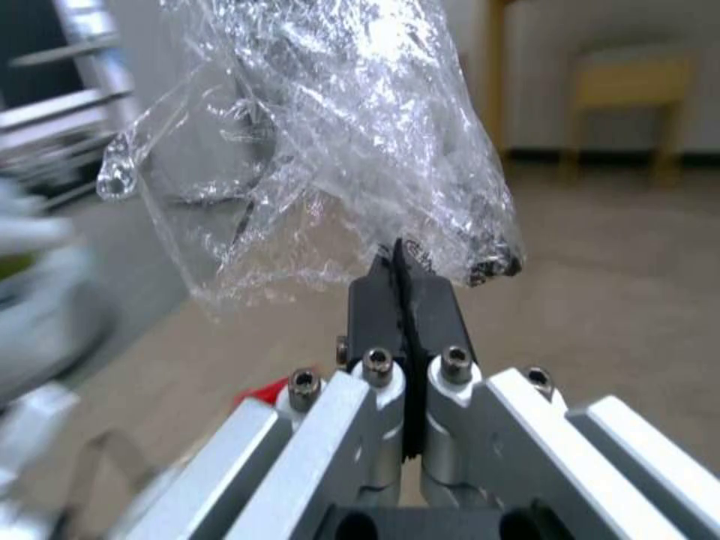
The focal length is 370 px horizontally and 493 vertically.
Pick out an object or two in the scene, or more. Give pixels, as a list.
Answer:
- wrapper [322,151]

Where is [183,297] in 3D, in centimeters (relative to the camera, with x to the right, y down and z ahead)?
(-71.8, 7.9, 146.6)

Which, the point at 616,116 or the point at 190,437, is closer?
the point at 190,437

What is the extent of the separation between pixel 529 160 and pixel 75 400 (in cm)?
198.9

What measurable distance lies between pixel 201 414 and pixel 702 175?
1.89 metres

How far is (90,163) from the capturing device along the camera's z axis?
2604 mm

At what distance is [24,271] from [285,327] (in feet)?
2.77

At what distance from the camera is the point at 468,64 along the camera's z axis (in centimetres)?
174.1

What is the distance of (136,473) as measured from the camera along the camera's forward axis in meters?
0.90

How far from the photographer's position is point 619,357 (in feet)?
2.94

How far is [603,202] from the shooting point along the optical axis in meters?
1.42

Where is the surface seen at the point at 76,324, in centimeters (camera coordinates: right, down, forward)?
(-93.7, 13.1, 119.3)

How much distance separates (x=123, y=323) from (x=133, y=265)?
0.45m

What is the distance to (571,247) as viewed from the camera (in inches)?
49.04

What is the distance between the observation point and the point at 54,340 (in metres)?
1.14

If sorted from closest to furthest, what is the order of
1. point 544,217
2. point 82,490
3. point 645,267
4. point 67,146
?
point 82,490
point 645,267
point 544,217
point 67,146

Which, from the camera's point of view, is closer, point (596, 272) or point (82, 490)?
point (82, 490)

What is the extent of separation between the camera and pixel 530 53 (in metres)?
1.63
